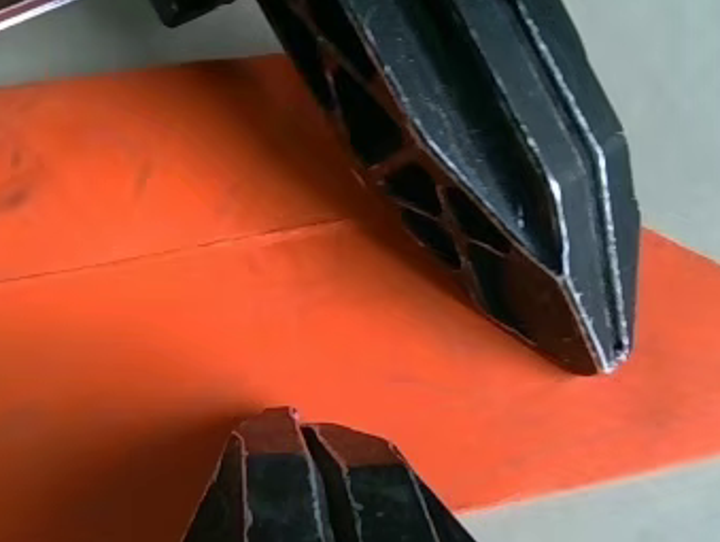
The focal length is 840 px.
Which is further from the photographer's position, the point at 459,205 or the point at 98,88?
the point at 98,88

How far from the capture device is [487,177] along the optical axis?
0.105 m

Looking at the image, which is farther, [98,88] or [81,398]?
[98,88]

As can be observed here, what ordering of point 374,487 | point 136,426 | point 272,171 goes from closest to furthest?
point 374,487 < point 136,426 < point 272,171

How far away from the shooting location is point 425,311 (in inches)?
4.75

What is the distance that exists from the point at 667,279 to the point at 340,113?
0.190 ft

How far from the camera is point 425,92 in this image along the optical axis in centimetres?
10.3

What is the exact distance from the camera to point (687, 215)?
0.142m

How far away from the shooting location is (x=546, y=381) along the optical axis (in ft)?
0.391

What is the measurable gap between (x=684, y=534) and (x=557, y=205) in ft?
0.157

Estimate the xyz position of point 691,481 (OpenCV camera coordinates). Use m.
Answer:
(0.045, 0.029, 0.118)

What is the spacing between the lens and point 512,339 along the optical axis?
0.121 m

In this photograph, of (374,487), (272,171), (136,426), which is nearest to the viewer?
(374,487)

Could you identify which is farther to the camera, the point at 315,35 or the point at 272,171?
the point at 272,171

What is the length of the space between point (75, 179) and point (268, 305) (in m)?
0.034

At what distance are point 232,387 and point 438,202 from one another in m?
0.036

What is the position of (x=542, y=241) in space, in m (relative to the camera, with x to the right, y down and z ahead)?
(0.022, -0.003, 0.107)

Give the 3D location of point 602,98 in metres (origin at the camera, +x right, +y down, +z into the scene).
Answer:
(0.029, -0.021, 0.109)

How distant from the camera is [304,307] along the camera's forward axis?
11.6 cm

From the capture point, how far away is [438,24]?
104 mm

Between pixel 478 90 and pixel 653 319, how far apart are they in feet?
0.156

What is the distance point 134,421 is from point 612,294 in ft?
0.209

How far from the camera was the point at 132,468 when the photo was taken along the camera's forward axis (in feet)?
0.324
